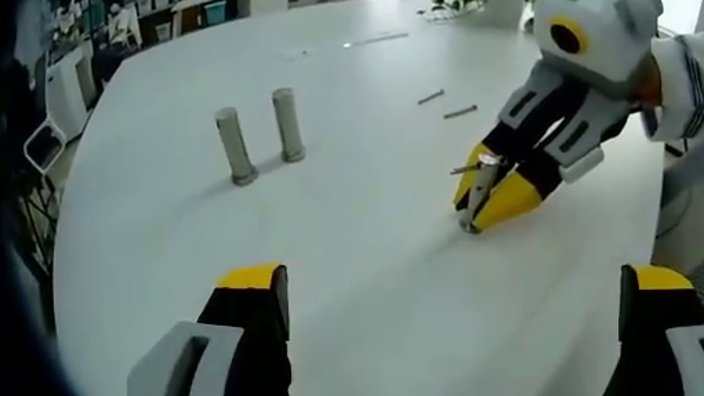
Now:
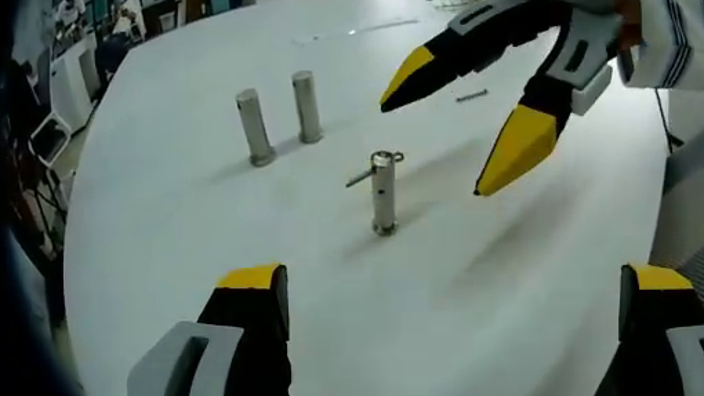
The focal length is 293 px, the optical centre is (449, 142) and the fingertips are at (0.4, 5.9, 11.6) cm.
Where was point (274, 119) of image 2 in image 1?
[253, 138]
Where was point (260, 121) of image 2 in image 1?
[240, 140]
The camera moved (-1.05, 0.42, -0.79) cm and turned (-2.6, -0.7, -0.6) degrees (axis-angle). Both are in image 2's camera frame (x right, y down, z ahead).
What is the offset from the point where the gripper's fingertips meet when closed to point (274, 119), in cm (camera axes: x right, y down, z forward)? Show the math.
Match in image 1: (253, 138)
Lens distortion: too large to triangulate
Estimated depth ≈ 27.3 cm
Right of the camera ≈ -18.8 cm
Down from the camera ≈ -2.4 cm
Offset = (right, down, depth) − fingertips = (-18.8, -2.4, 27.3) − (0.4, 5.9, 11.6) = (-19.2, -8.3, 15.7) cm
Is that point where the fingertips would close? no
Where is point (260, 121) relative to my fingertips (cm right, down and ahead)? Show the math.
Match in image 1: (240, 140)
Lens distortion: too large to triangulate
Estimated depth ≈ 20.5 cm
Right of the camera ≈ -15.5 cm
Down from the camera ≈ -1.7 cm
Offset = (right, down, depth) − fingertips = (-15.5, -1.7, 20.5) − (0.4, 5.9, 11.6) = (-15.9, -7.6, 8.9) cm
Is that point where the fingertips would close? no
